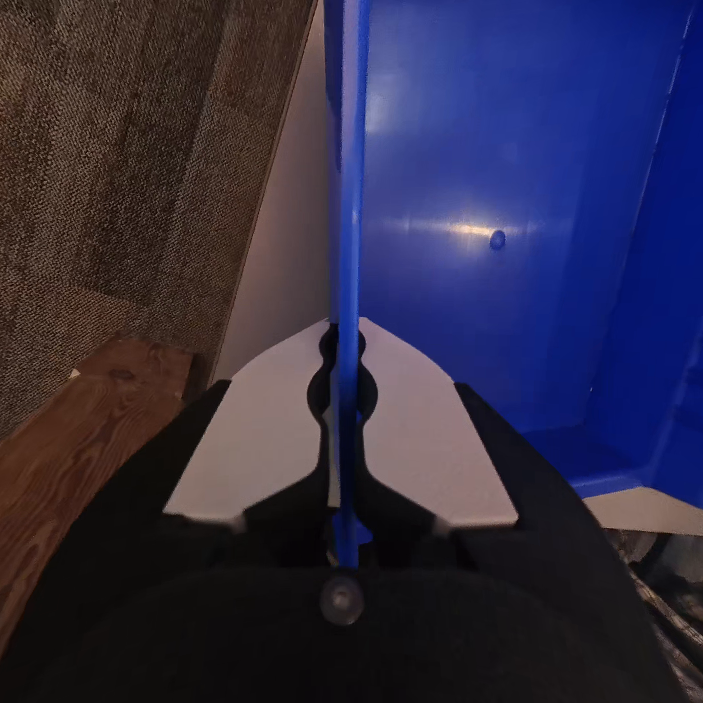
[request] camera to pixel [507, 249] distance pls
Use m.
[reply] 0.202 metres
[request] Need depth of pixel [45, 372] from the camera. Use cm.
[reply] 85.6 centimetres
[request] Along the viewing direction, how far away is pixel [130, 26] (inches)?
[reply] 29.1 inches
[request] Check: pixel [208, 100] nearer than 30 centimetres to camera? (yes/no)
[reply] No
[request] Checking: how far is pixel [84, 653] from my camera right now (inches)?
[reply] 1.7 inches
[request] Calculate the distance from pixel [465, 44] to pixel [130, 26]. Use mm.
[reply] 935 millimetres
